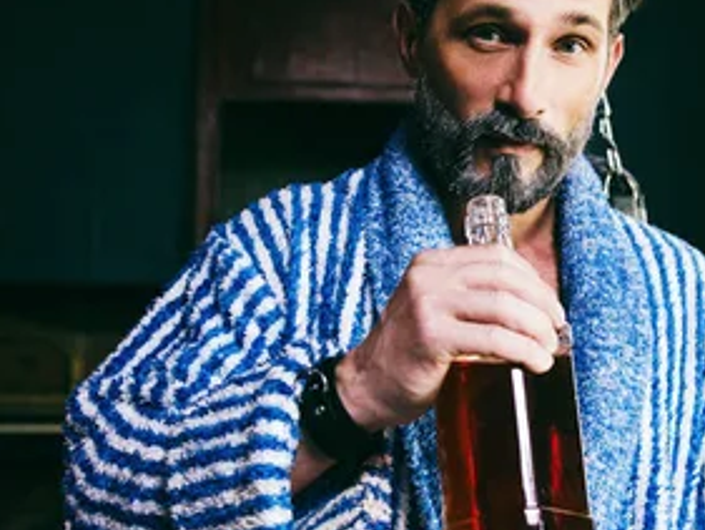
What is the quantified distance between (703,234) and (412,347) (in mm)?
5379

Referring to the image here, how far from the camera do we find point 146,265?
6.15 metres

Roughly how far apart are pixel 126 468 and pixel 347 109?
5.73 m

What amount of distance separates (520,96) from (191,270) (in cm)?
35

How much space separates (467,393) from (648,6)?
17.6 ft

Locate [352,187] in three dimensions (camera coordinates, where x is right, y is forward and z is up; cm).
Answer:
(0, 139, 8)

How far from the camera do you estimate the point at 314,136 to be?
7222 mm

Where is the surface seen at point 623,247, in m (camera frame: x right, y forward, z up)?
(0.28, 1.39, 0.02)

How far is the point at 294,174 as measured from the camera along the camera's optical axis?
7.28 m

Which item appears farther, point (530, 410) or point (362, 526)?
point (362, 526)

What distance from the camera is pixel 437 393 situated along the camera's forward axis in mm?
979

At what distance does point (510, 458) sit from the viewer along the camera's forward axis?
917 mm

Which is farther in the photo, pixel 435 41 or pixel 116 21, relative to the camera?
pixel 116 21

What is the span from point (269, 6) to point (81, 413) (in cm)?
509

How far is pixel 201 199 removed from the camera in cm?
606

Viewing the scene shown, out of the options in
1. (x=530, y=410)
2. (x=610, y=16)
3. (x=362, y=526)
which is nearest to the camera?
(x=530, y=410)

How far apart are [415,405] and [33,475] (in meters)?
5.54

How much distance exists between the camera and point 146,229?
20.2ft

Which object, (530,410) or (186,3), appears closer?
(530,410)

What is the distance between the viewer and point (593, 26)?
1.29 m

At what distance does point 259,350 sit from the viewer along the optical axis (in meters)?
1.24

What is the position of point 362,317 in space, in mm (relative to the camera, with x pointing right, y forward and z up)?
(10, 1294, -49)

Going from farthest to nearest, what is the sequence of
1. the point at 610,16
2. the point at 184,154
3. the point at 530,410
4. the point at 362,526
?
the point at 184,154 → the point at 610,16 → the point at 362,526 → the point at 530,410
